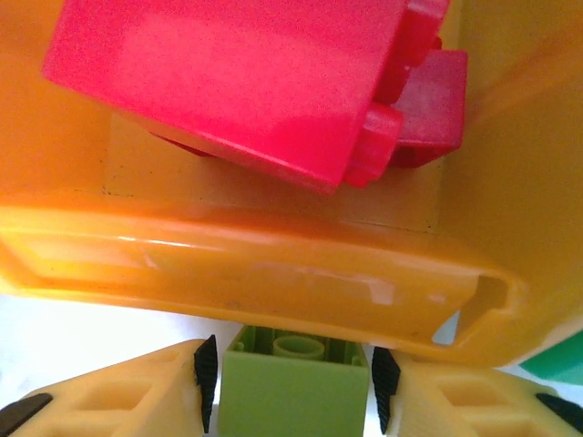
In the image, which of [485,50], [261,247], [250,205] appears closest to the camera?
[261,247]

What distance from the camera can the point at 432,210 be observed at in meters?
0.100

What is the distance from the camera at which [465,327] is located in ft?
0.213

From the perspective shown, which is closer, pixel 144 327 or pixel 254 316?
pixel 254 316

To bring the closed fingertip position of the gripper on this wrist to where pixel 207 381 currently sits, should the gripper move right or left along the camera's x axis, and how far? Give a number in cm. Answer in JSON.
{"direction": "left", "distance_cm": 2.1}

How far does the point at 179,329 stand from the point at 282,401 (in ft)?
0.157

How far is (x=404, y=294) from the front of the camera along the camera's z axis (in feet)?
0.206

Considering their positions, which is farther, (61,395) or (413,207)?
(413,207)

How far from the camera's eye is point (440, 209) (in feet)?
0.328

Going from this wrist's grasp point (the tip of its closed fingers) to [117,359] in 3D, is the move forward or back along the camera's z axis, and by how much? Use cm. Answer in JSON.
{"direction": "forward", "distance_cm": 1.9}

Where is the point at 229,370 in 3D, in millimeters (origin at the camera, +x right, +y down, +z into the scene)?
(-14, 32, 77)

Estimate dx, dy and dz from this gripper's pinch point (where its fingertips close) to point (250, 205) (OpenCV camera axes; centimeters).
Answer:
(-1.3, -4.0, 1.1)

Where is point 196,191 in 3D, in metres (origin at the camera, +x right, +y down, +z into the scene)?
(-0.028, -0.009, 0.106)

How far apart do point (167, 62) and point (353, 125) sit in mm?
24

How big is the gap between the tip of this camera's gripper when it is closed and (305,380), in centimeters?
1.8

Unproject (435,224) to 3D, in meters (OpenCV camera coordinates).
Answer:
(0.040, 0.001, 0.100)

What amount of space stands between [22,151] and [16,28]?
0.087ft

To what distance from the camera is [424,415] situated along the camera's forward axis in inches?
2.36

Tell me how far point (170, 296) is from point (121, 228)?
1.8cm

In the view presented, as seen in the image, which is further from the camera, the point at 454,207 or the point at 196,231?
the point at 454,207

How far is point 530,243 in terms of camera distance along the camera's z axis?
5.7 centimetres

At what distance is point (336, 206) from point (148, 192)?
56mm

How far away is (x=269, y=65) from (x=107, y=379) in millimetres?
65

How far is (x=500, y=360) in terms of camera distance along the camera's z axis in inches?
2.56

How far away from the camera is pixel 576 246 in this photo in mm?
48

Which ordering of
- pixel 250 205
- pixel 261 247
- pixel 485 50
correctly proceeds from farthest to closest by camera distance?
1. pixel 250 205
2. pixel 485 50
3. pixel 261 247

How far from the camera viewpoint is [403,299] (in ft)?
0.209
